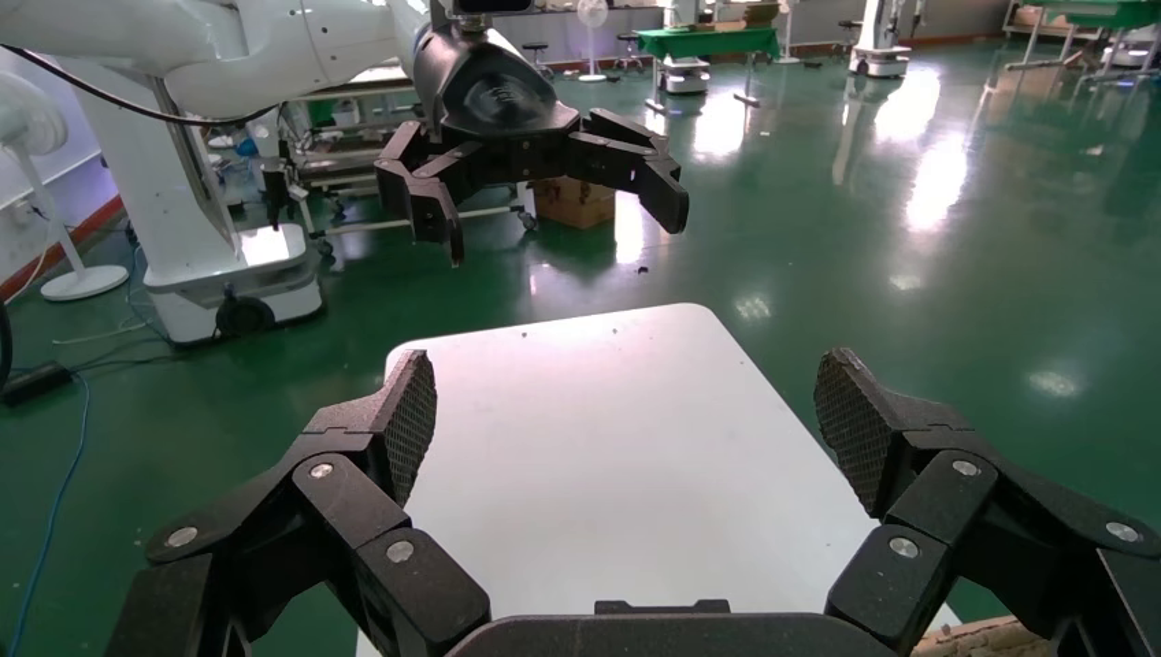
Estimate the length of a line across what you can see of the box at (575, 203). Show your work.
Physical span: about 43.4 cm
Edge pixels: (535, 193), (613, 213)
Apparent span = sqrt((613 - 535)^2 + (213 - 193)^2) = 81 px
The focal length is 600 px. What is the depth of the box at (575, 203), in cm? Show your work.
Depth = focal length * physical span / apparent span = 600 * 43.4 / 81 = 321.5 cm
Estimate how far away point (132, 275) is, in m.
2.644
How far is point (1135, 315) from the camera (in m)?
2.190
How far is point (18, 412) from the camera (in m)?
1.871
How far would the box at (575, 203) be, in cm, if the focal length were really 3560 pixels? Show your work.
Depth = focal length * physical span / apparent span = 3560 * 43.4 / 81 = 1907.5 cm
